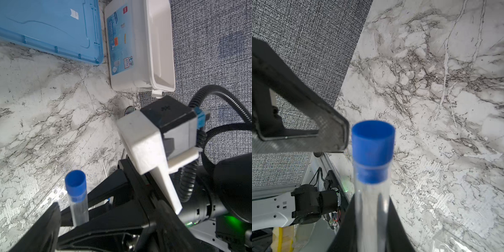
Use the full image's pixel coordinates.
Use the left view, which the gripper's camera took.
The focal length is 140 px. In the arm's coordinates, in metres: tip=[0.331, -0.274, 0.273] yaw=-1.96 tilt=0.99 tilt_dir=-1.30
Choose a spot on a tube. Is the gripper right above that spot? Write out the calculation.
Tube: at (78, 204)
Where the gripper would land: (82, 201)
Offset right in the picture ≈ -0.001 m
Offset up in the picture ≈ -0.003 m
Picture right, in the arm's axes = (cos(yaw), sin(yaw)) = (cos(-1.96), sin(-1.96)) = (-0.379, -0.925)
Picture up, in the arm's axes = (-sin(yaw), cos(yaw)) = (0.925, -0.379)
Move = offset right · picture right + offset up · picture up = -0.001 · (-0.379, -0.925) + (-0.003) · (0.925, -0.379) = (-0.002, 0.002) m
Goal = tip + move = (0.331, -0.274) + (-0.002, 0.002) = (0.329, -0.272) m
Length of the move = √((-0.002)² + 0.002²) = 0.003 m
Lined up (within 0.02 m)? 0.003 < 0.02, so yes
